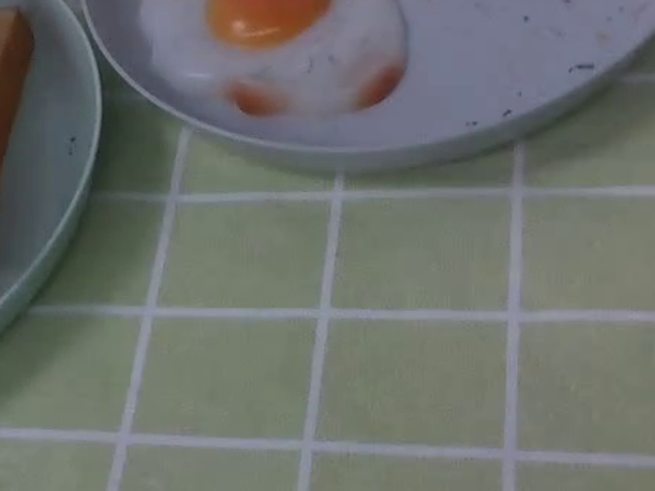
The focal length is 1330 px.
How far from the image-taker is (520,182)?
370 mm

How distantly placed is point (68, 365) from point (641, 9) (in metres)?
0.19

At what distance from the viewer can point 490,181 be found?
14.64 inches

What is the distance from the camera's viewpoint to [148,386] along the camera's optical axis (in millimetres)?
346

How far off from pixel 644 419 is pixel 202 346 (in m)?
0.11

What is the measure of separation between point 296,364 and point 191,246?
5.1 cm

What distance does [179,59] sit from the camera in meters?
0.41

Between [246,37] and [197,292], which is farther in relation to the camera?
[246,37]

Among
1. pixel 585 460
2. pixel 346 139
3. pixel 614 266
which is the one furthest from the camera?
pixel 346 139

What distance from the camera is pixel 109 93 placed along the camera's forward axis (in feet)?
1.36

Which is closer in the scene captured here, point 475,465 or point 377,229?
point 475,465

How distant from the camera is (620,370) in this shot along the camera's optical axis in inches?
13.06

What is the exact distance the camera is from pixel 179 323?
0.36 meters

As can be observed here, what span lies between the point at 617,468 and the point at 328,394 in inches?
2.78

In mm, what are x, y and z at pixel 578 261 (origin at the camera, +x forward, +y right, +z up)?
(353, 63, -5)

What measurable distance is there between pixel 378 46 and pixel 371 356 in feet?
0.34

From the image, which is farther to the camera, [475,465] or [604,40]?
[604,40]

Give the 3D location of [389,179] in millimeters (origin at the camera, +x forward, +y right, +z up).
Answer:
(377, 17, 18)

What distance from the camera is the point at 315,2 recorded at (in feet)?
1.34

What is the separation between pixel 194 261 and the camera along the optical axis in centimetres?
36.9

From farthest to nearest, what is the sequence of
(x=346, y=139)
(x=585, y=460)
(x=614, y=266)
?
(x=346, y=139) > (x=614, y=266) > (x=585, y=460)

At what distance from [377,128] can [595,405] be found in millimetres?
105

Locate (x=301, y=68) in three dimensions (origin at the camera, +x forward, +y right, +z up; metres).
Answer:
(0.395, -0.008, 0.052)
